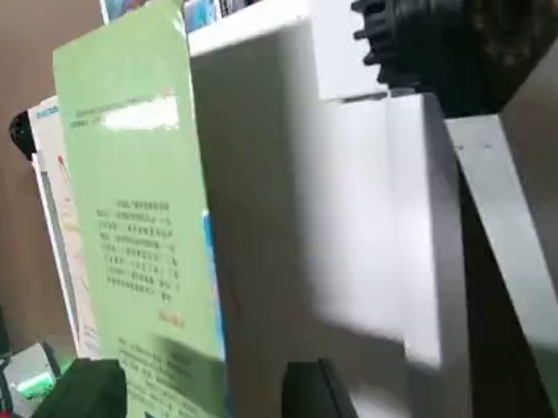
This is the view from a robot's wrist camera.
1. Distance of point (358, 381) relative to point (215, 91) (m)?
Roughly 0.136 m
2. As seen in the photo, which lies farther from the camera: point (215, 91) or point (414, 253)?
Point (215, 91)
3. How far from the camera would you say point (214, 369) is (m)?
Roughly 0.162 m
4. Point (432, 95) is it farther from camera than point (280, 132)?
No
5. Depth reading at point (277, 185) (m)?
Roughly 0.208 m
6. Camera-to-point (358, 381) range (m)?
Roughly 0.196 m
